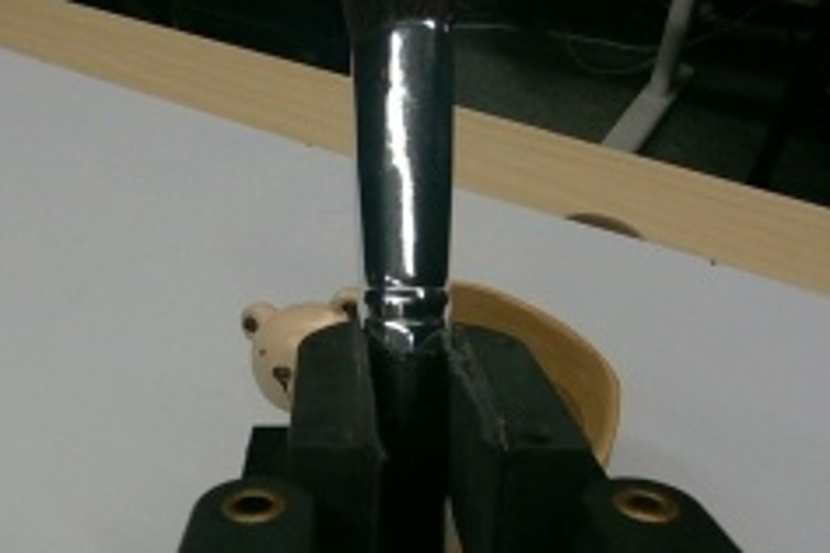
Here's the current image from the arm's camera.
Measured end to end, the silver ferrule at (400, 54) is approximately 1.5 inches.
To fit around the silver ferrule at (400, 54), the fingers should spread 0.4 inches.
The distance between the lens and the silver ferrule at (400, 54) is 3.4 inches.
